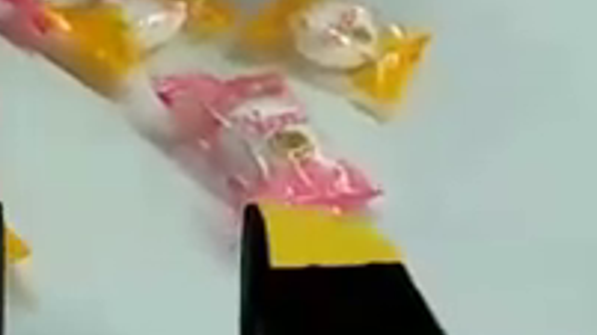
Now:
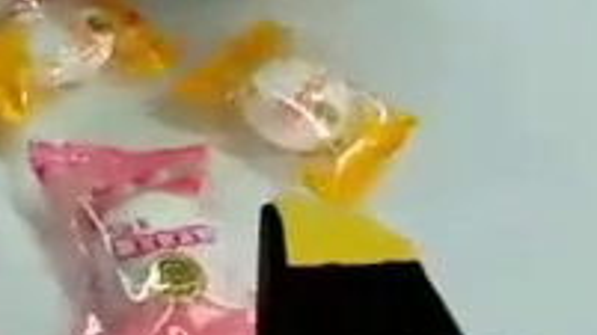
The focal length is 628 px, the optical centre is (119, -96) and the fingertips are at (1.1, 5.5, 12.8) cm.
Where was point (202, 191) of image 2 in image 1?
[286, 95]
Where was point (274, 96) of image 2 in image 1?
[321, 27]
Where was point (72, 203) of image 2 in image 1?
[196, 110]
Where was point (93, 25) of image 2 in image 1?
out of view
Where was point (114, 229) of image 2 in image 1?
[236, 120]
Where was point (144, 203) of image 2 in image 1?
[248, 105]
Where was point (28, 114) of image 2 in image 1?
[130, 69]
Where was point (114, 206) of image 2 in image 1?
[228, 108]
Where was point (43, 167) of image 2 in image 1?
[166, 93]
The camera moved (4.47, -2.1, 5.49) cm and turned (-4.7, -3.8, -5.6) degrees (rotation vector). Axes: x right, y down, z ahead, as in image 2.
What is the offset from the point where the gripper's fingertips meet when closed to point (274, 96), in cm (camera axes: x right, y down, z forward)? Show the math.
Same point in image 1: (321, 27)
Lens distortion: large, but it has little effect on this depth
Corrected for the turn = (321, 27) rotated by (4.7, 3.8, 5.6) degrees = (354, -2)
Parallax in y = -2 - 96 = -98 px
Pixels from centre = -2 - (-96) = 94 px
Depth = (focal length · move down - pixels from centre · move ahead) / parallax = (628 · (-2.1) - 94 · 5.49) / (-98) = (-1318.8 - 516.06) / (-98) = -1834.86 / (-98) = 18.7 cm
Right of the camera ≈ 4.9 cm
Down from the camera ≈ 6.1 cm
From the fingertips = (right, down, depth) - fingertips = (4.9, 6.1, 18.7) - (1.1, 5.5, 12.8) = (3.8, 0.6, 5.9) cm
If I closed now, would that point be between the fingertips? no
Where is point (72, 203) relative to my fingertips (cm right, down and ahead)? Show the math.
Same point in image 1: (196, 110)
Lens distortion: large, but it has little effect on this depth
Corrected for the turn = (196, 110) rotated by (4.7, 3.8, 5.6) degrees = (219, 64)
Parallax in x = 219 - 72 = 147 px
Pixels from centre = 219 - 119 = 100 px
Depth = (focal length · move right - pixels from centre · move ahead) / parallax = (628 · 4.47 - 100 · 5.49) / 147 = (2807.16 - 549) / 147 = 2258.16 / 147 = 15.4 cm
Right of the camera ≈ -1.3 cm
Down from the camera ≈ 8.0 cm
From the fingertips = (right, down, depth) - fingertips = (-1.3, 8.0, 15.4) - (1.1, 5.5, 12.8) = (-2.4, 2.5, 2.6) cm
If I closed now, would that point be between the fingertips? no
